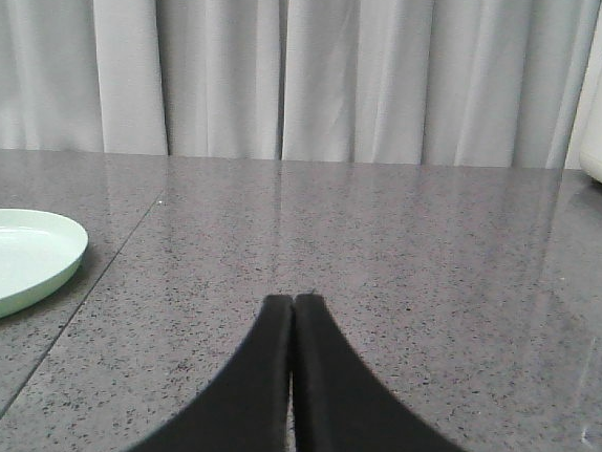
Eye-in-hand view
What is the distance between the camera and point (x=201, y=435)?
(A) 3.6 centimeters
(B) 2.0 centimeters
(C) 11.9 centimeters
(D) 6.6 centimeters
(D)

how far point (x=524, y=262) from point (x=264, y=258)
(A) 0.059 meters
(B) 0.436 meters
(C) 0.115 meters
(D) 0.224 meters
(D)

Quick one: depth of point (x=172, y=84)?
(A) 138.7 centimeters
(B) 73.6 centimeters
(B)

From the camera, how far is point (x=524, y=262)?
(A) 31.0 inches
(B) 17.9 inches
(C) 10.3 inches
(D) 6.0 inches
(B)

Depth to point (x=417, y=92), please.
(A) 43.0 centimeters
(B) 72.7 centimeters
(B)

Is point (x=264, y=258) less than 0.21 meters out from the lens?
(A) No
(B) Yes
(A)

